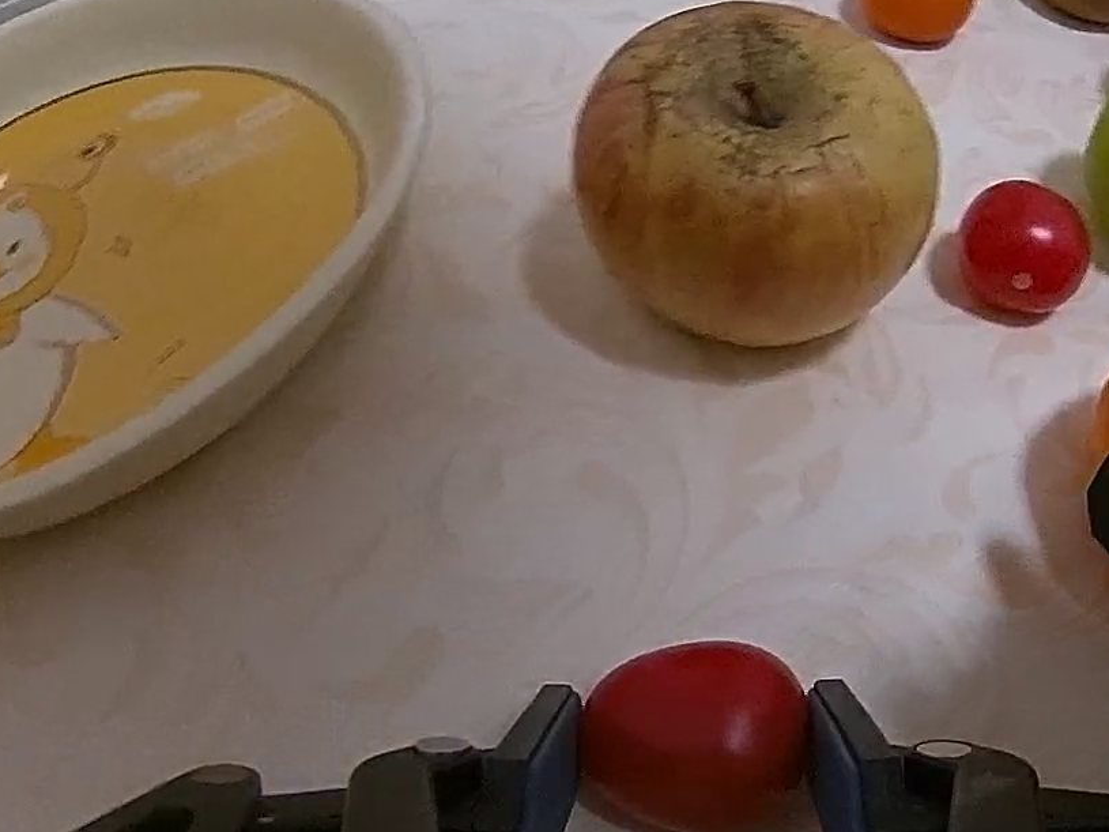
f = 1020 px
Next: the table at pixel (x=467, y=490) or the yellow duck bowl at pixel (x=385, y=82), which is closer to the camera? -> Checking the table at pixel (x=467, y=490) against the yellow duck bowl at pixel (x=385, y=82), the one with less depth is the table.
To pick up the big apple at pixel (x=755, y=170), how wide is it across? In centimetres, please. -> For the big apple at pixel (x=755, y=170), the width is 7.0 cm.
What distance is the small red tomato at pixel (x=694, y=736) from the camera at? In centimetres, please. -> From where the picture was taken, the small red tomato at pixel (x=694, y=736) is about 13.8 cm away.
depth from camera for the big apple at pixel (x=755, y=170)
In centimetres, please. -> Seen from the camera, the big apple at pixel (x=755, y=170) lies at a depth of 17.1 cm.
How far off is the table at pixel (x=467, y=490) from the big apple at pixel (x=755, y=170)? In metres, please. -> The Euclidean distance from the big apple at pixel (x=755, y=170) to the table at pixel (x=467, y=490) measures 0.080 m.
